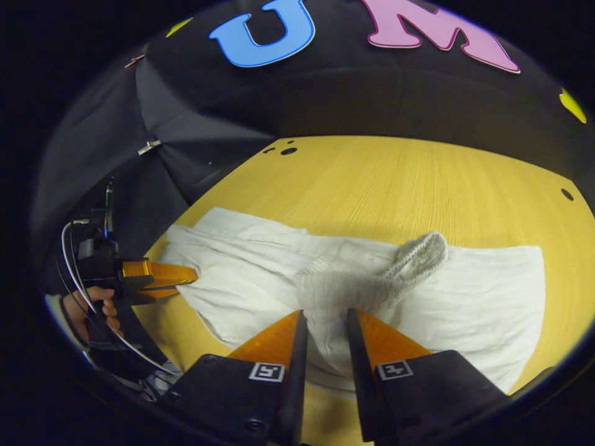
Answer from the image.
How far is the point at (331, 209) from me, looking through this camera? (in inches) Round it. 13 in or so.
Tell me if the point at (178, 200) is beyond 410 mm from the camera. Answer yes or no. Yes.
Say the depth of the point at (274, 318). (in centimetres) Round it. It's roughly 20 cm from the lens.
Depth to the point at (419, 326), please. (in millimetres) Maybe 131 mm.
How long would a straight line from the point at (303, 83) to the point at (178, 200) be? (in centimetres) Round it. Somewhere around 75 cm.
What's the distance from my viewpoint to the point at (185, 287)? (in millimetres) It's 266 mm away.
